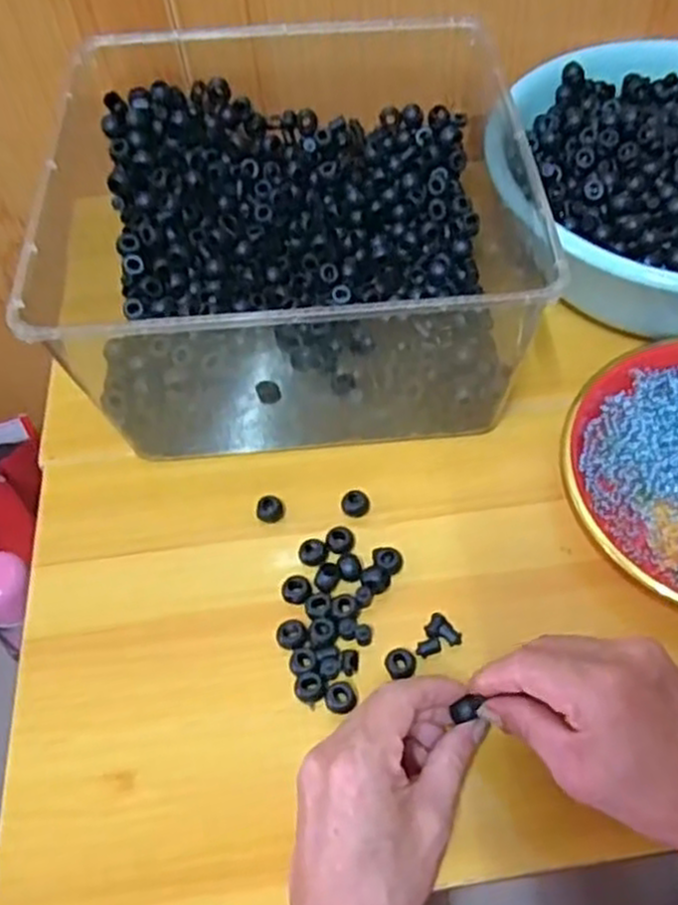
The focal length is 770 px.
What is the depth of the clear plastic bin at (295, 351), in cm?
53.7
